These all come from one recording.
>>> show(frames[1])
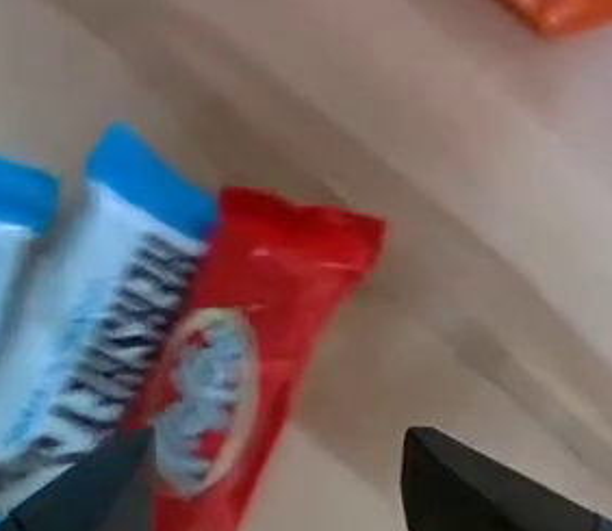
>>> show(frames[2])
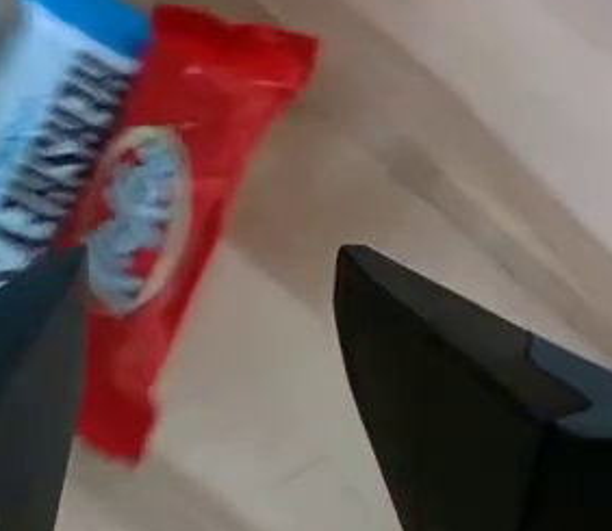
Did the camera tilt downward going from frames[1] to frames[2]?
Yes.
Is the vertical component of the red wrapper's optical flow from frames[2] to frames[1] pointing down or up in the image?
Down.
